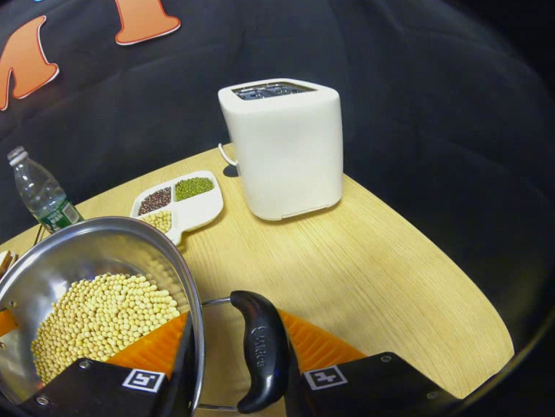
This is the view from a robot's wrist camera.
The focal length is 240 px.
Operator: For the log: distance between the spot at [85, 261] and the spot at [335, 134] (cm)? Round it.
Robot: 31 centimeters
Operator: Guess how far the spot at [46, 193] is from the lens. (in cm) Round it.
Robot: 19 centimeters
Operator: Determine the distance from the white toaster at [284, 151] to the spot at [351, 262]. (in cm) Round it. Write "NOT_FOUND" for anything that's not in the picture.
Robot: 14 centimeters
Operator: Does the photo show a pot?
Robot: yep
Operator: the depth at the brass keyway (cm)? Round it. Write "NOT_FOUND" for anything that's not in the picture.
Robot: NOT_FOUND
